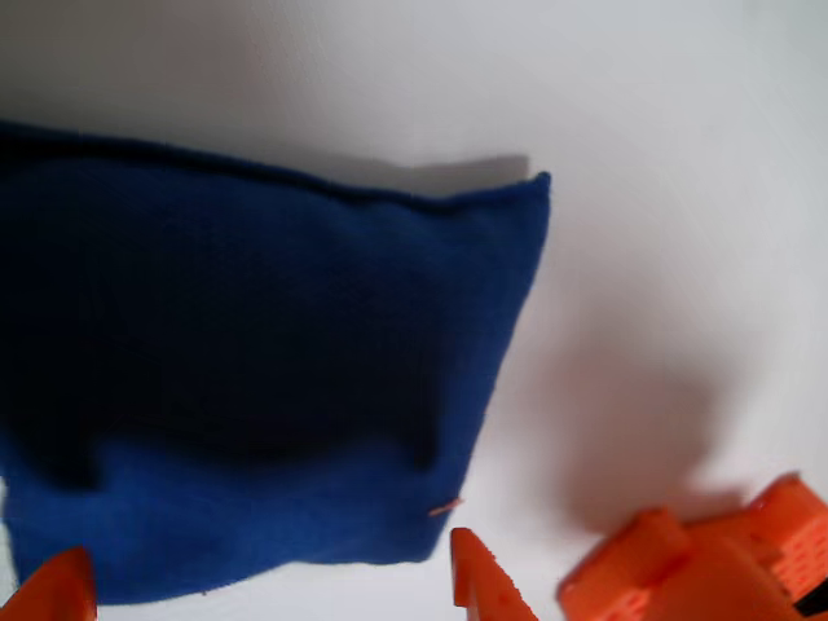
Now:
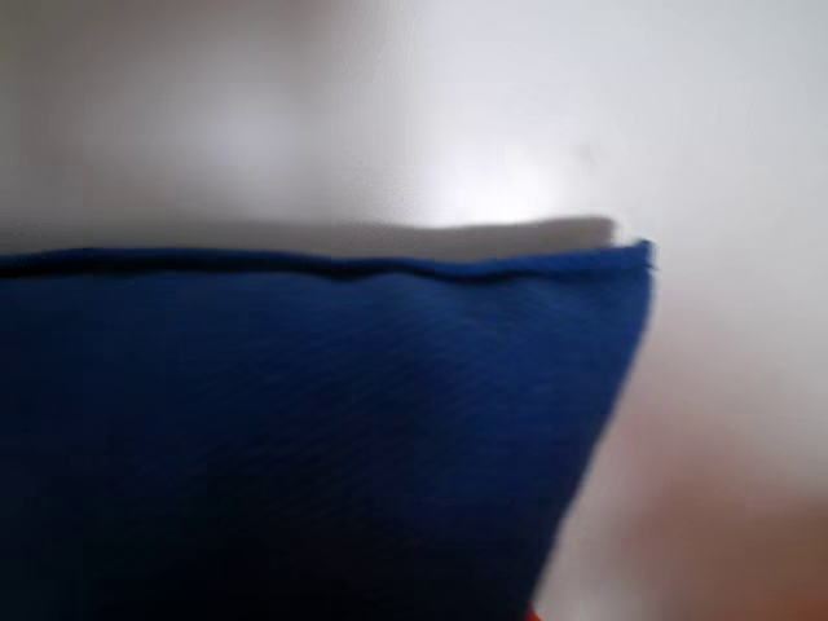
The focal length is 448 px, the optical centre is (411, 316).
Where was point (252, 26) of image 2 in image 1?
out of view
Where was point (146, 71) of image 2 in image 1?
out of view
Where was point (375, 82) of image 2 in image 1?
out of view
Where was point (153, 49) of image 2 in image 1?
out of view
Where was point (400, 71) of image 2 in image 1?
out of view
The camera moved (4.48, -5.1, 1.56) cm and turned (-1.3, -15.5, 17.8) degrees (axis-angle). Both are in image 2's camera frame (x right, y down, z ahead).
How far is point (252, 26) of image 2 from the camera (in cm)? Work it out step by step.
Same point in image 1: out of view, so can't triangulate
Depth by eye ≈ 6.5 cm
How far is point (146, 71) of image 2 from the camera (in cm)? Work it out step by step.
Same point in image 1: out of view, so can't triangulate
Depth by eye ≈ 6.5 cm
